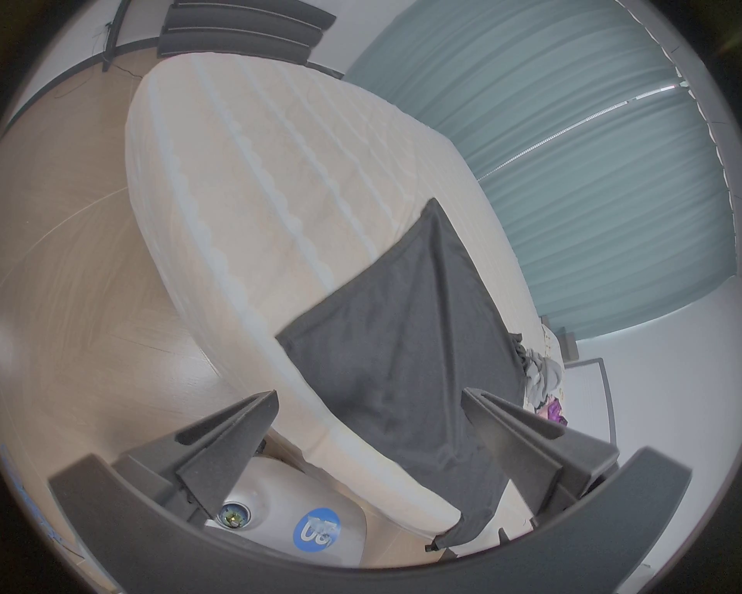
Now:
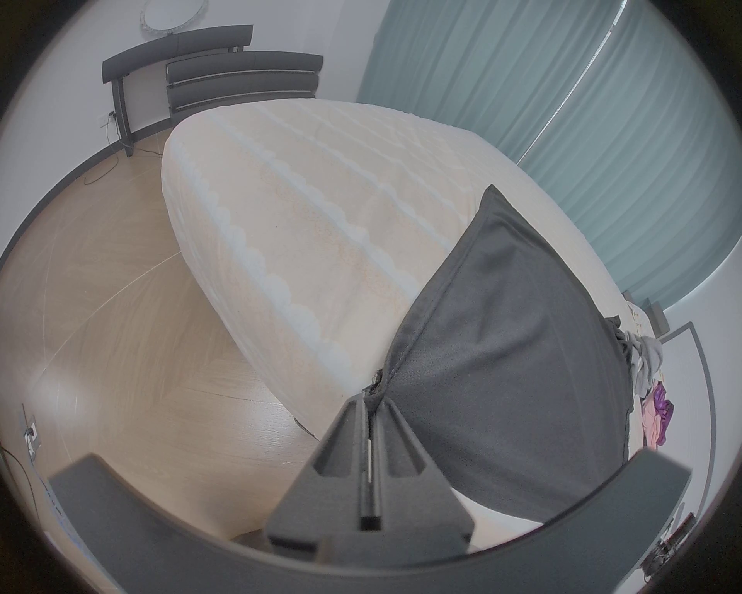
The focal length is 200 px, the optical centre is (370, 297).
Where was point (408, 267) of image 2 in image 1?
[328, 260]
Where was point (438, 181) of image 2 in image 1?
[385, 185]
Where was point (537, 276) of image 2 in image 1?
[444, 287]
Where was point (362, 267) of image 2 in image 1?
[290, 254]
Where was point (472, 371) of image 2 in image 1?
[359, 350]
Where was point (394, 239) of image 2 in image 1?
[324, 234]
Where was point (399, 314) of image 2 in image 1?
[310, 297]
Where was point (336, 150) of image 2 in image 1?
[300, 134]
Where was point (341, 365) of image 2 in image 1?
[259, 328]
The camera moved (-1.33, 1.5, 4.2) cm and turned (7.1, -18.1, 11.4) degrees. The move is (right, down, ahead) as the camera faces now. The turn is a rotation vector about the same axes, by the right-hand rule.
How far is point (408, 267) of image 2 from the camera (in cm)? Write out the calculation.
In image 1: (328, 260)
Lens distortion: small
Without the rotation = (328, 260) rotated by (-7.1, 18.1, -11.4) degrees = (388, 288)
Parallax in y = 288 - 267 = 21 px
Pixels from centre = 288 - 297 = -9 px
Depth = (focal length * move down - pixels from centre * move ahead) / parallax = (200 * 1.5 - (-9) * 4.2) / 21 = (300 - (-37.8)) / 21 = 337.8 / 21 = 16.1 cm
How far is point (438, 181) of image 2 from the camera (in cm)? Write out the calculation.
In image 1: (385, 185)
Lens distortion: too large to triangulate
Depth by eye: about 26.2 cm
